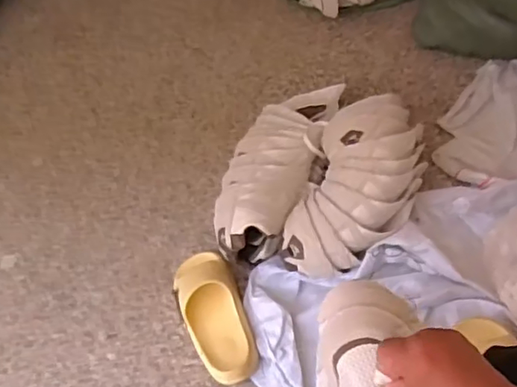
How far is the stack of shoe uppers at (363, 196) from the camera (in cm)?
101.1
